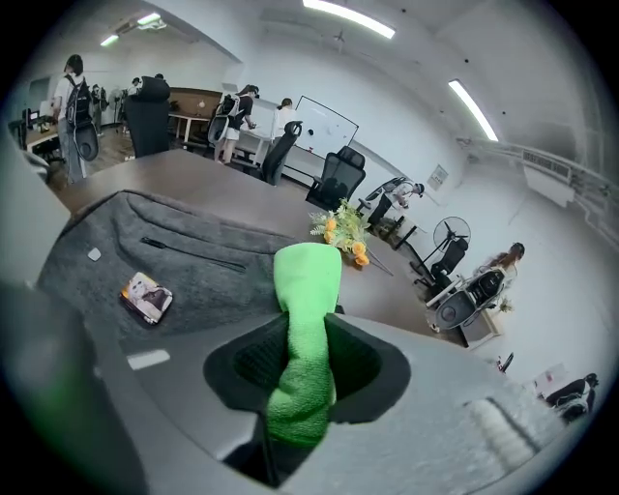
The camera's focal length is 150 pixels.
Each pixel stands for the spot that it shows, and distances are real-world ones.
distance point (285, 139) and point (342, 110)
I'd say 201 cm.
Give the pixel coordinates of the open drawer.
The camera can't see the open drawer from here.
Find a green cloth and give the pixel.
(308, 281)
Tell me the distance between point (431, 171) and point (366, 114).
Roughly 195 cm.
